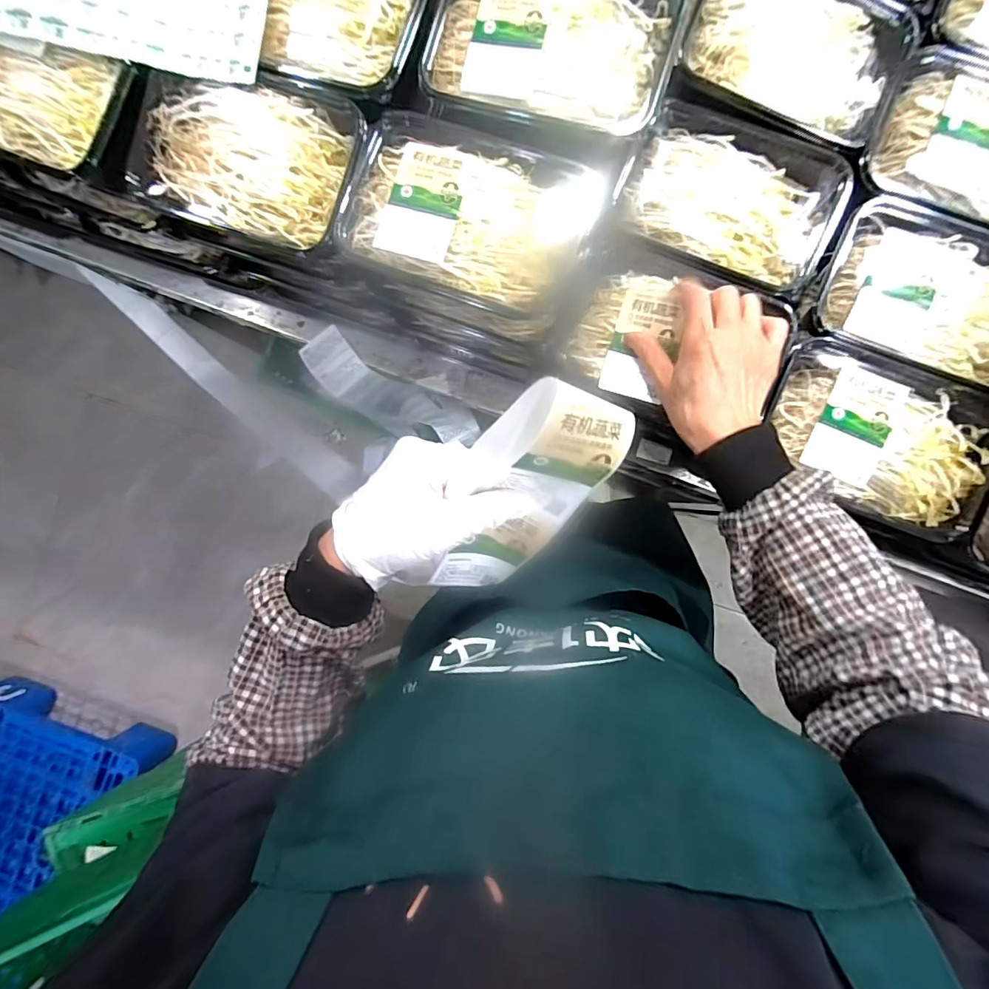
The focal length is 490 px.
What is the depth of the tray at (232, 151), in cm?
39.4
